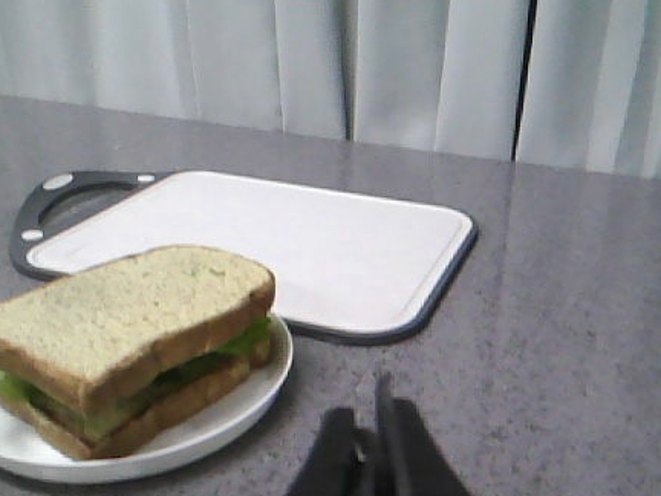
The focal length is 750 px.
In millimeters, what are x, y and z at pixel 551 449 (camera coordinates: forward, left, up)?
(388, -115, -104)

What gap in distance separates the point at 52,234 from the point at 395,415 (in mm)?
564

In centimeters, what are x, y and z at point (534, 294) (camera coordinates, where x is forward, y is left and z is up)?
(54.4, -14.9, -3.4)

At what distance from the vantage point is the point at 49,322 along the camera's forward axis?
1.249 ft

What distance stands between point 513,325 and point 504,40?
39.5cm

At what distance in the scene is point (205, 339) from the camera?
373 millimetres

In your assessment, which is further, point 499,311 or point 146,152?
point 146,152

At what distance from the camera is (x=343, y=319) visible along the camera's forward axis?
494 millimetres

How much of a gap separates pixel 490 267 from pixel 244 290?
0.813ft

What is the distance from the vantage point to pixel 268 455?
38.1 centimetres

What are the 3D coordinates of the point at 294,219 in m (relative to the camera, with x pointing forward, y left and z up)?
(0.650, 0.031, 0.024)

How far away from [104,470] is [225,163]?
499 millimetres

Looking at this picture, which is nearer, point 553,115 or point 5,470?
point 5,470

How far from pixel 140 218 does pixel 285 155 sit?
0.754ft

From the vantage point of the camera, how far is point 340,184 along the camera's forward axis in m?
0.755

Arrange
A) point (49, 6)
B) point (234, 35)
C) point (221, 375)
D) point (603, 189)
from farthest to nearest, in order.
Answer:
point (49, 6)
point (234, 35)
point (603, 189)
point (221, 375)

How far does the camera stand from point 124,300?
15.67 inches

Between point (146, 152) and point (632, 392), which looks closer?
point (632, 392)

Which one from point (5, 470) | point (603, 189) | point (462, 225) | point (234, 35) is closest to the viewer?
point (5, 470)

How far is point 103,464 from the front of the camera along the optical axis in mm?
346

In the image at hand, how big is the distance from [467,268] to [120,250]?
27.0 centimetres

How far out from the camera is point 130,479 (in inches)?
14.40

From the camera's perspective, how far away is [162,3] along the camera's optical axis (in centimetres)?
91.3
